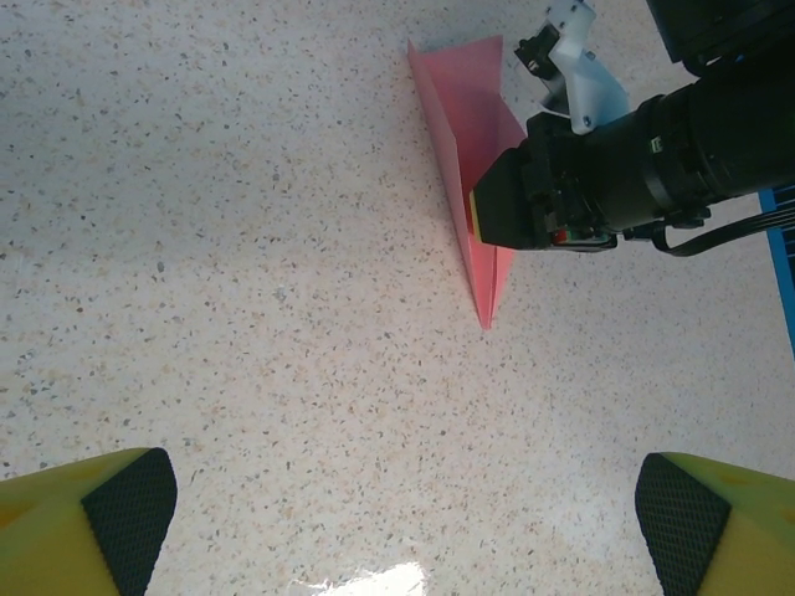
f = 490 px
measured fingertip distance to the plane at (457, 99) ... 32.7 cm
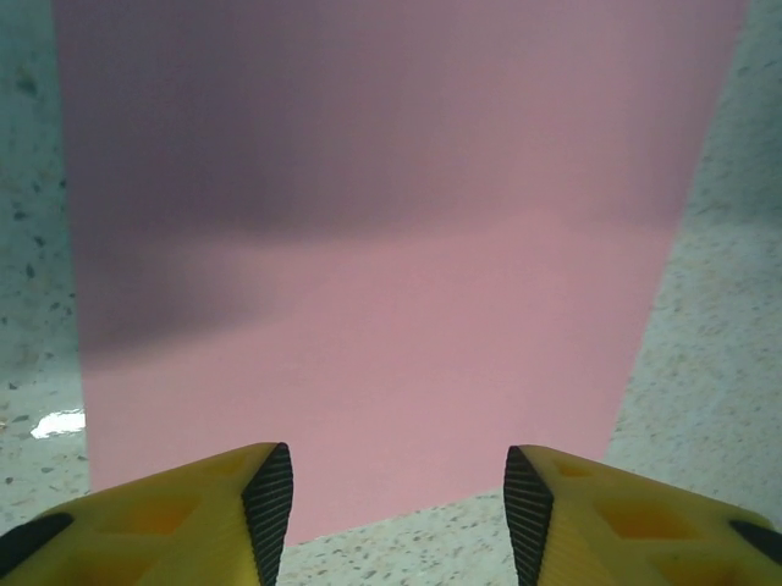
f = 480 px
measured fingertip distance to the sheet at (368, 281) ... 5.3 cm
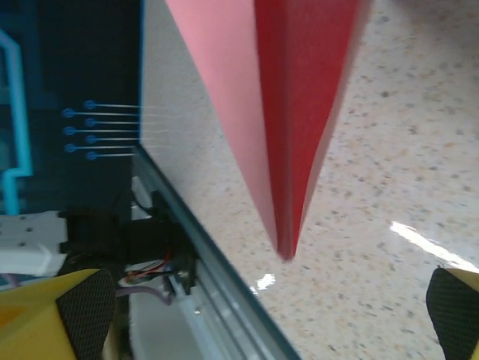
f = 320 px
measured fingertip distance to the sheet at (248, 70) ... 5.9 cm
